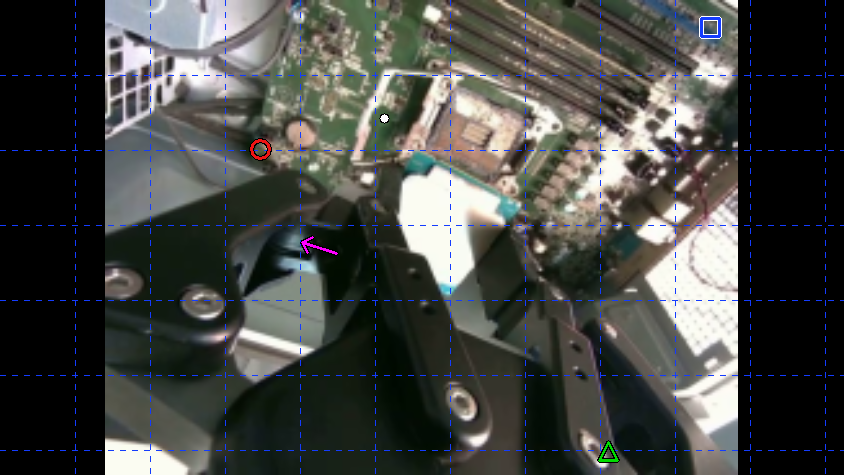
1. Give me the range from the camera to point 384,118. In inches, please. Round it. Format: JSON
{"value_in": 11}
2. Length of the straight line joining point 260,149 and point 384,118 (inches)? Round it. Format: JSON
{"value_in": 4}
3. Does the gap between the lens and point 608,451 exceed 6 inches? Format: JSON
{"value": false}
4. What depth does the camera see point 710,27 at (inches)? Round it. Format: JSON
{"value_in": 9}
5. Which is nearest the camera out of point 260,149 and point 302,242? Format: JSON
{"value": "point 302,242"}
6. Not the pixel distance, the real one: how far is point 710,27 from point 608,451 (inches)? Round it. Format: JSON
{"value_in": 10}
